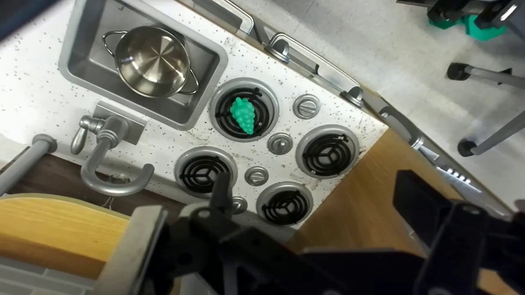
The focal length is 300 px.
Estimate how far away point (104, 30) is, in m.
0.53
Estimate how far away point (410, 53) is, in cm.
111.7
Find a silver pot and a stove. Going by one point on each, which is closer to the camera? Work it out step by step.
Silver pot: pixel (152, 61), depth ≈ 55.9 cm
Stove: pixel (250, 153), depth ≈ 62.4 cm
Compare the depths: 55.9 < 62.4
Closer: silver pot
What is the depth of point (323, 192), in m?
0.69
